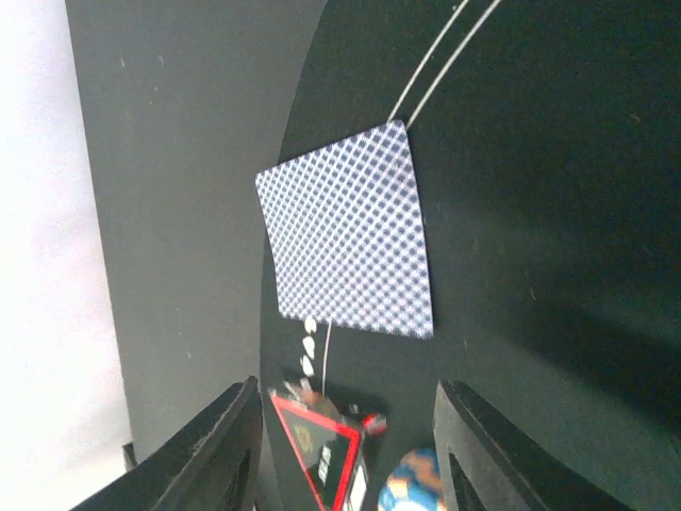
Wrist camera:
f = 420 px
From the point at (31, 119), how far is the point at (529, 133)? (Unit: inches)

23.2 inches

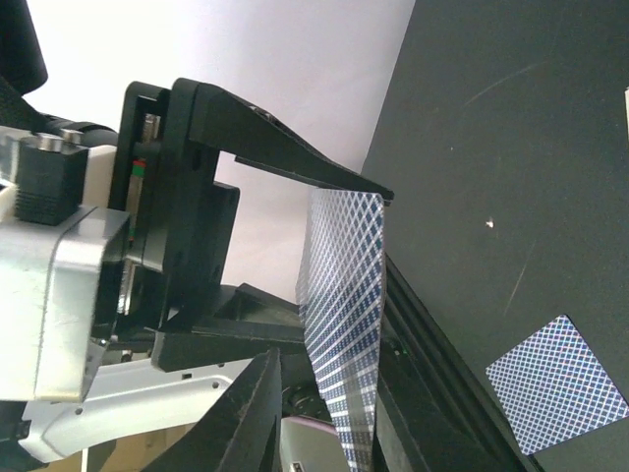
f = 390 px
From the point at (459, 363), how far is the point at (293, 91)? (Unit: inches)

16.1 inches

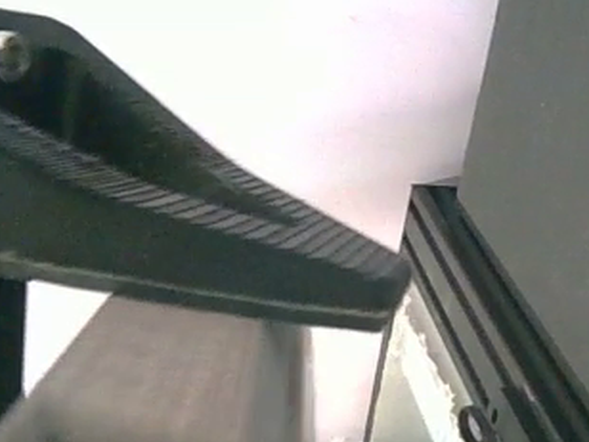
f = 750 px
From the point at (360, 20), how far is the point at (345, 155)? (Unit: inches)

3.9 inches

